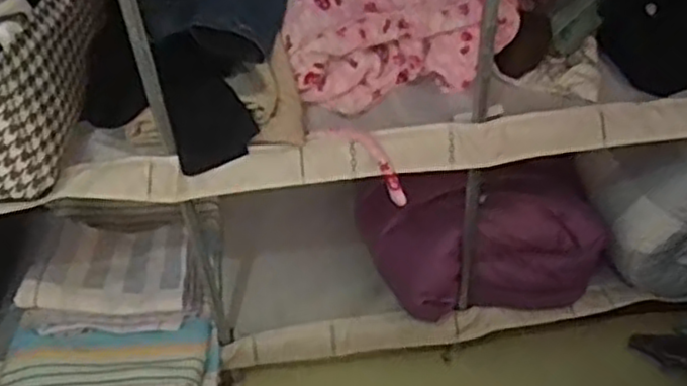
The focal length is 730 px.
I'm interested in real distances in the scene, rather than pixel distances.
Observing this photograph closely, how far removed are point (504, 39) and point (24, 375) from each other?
35.34 inches

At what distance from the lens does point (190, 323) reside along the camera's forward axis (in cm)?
120.1

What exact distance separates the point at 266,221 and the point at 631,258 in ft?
2.357

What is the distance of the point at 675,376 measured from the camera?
1297mm

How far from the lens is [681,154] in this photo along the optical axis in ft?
3.617

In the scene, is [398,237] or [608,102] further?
[398,237]

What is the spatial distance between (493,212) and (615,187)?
0.227 meters

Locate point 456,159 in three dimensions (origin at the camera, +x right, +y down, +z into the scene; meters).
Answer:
(0.150, -0.045, 0.979)

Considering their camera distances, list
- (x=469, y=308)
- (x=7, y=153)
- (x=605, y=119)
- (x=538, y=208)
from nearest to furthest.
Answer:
(x=7, y=153) → (x=605, y=119) → (x=538, y=208) → (x=469, y=308)

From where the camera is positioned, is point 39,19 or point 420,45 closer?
point 39,19

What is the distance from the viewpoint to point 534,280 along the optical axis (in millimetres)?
1165

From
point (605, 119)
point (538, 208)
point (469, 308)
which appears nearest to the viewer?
point (605, 119)

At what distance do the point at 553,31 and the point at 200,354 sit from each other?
737 mm

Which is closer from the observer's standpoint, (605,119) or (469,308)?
(605,119)

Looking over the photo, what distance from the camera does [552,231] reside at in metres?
1.112

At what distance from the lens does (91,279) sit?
119.0 cm

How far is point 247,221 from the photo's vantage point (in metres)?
1.546

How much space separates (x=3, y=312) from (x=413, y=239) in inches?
28.50

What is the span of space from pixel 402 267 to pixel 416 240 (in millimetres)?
51

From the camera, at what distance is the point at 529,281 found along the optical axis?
1169mm

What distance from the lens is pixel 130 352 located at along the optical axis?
45.90 inches

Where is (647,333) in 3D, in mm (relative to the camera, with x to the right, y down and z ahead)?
(535, 248, 1292)

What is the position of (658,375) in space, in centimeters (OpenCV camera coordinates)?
(55.7, 32.3, 129.7)
